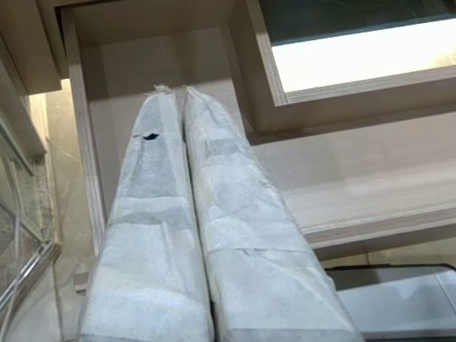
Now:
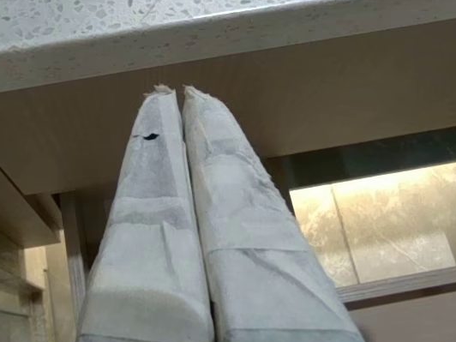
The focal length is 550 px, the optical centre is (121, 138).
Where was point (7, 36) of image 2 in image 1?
out of view
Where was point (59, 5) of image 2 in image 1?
out of view
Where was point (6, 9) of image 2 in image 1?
out of view
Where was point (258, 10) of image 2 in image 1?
out of view
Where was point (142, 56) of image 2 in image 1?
out of view
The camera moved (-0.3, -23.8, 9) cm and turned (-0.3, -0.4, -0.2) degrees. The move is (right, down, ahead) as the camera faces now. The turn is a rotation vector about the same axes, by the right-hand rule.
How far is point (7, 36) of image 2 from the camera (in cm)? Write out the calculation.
In image 1: out of view, so can't triangulate
Depth ≈ 24.1 cm
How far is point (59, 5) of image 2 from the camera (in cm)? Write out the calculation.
In image 1: out of view, so can't triangulate
Depth ≈ 24.5 cm
